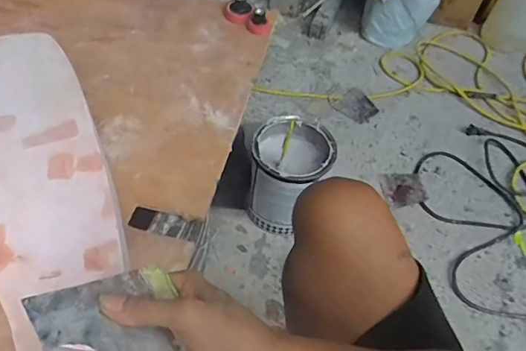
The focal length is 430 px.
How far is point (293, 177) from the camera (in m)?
0.819
